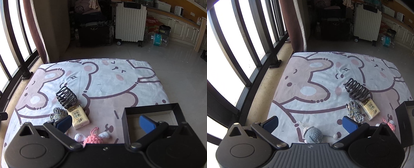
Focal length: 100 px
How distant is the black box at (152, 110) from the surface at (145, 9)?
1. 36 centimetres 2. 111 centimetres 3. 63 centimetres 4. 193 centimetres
2

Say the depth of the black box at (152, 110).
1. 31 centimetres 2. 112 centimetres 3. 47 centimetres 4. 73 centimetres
1

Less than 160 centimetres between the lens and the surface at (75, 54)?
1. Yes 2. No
1

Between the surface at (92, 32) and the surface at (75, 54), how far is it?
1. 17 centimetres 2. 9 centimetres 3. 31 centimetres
3

